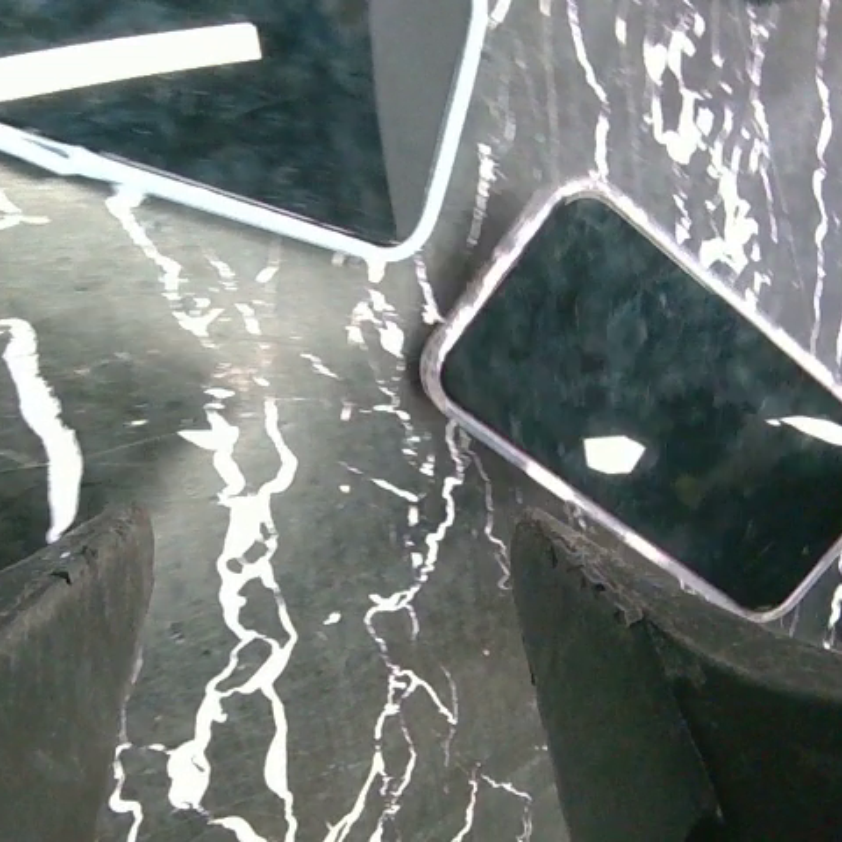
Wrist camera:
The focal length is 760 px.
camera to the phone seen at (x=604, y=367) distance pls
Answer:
approx. 21.2 cm
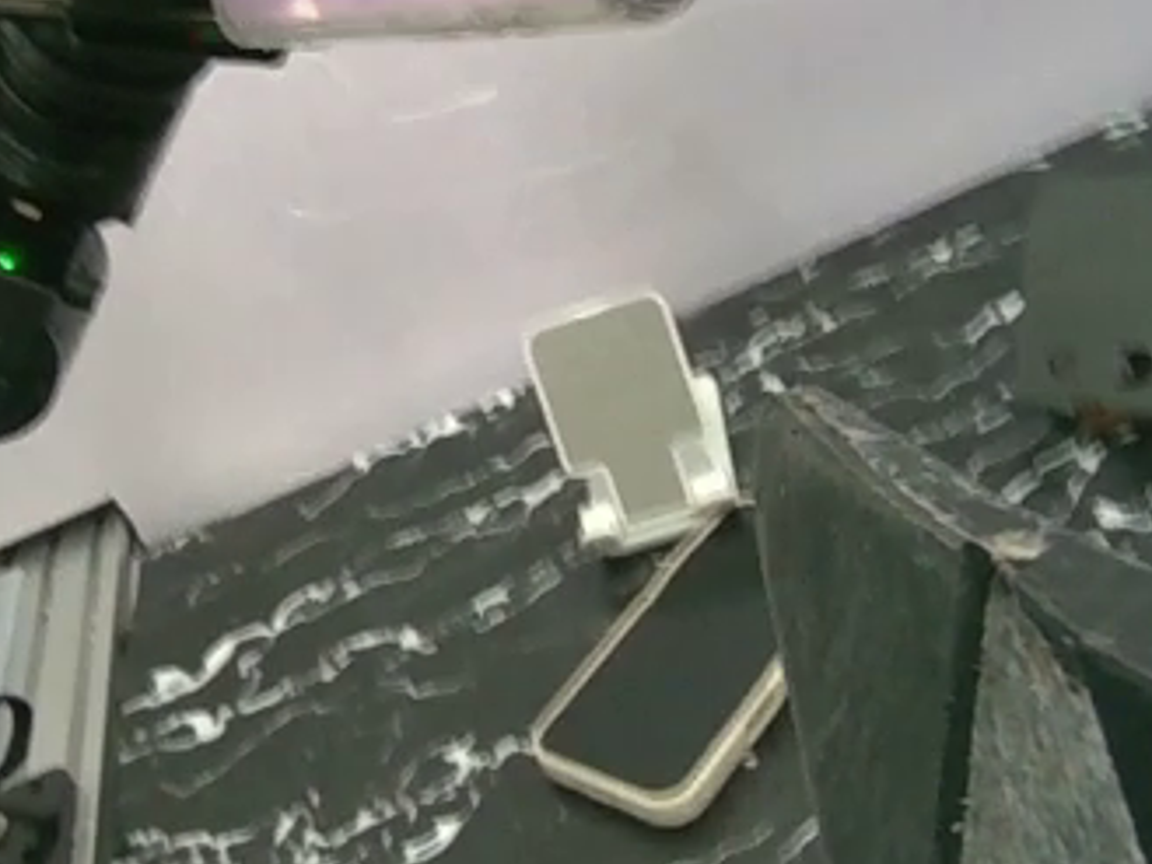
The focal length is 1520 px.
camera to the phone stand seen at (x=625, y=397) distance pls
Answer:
approx. 65.0 cm
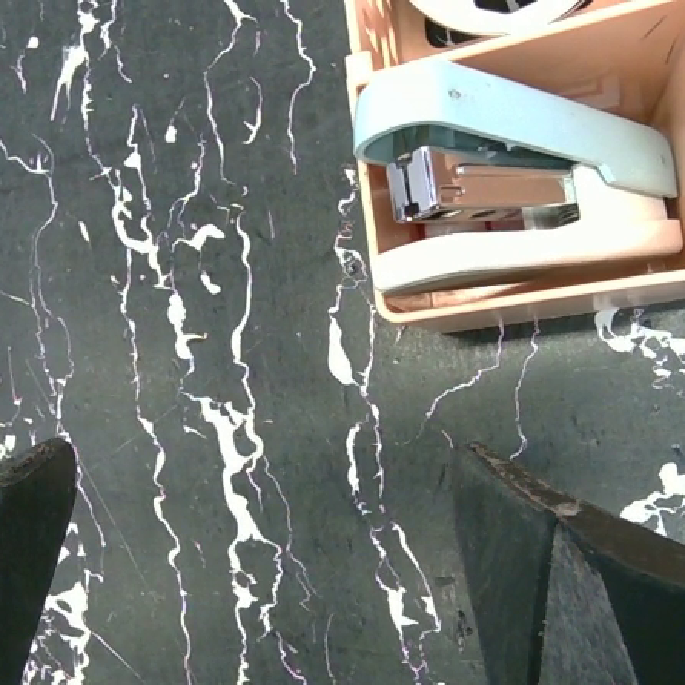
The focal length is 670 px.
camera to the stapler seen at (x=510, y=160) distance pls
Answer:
approx. 16.6 cm
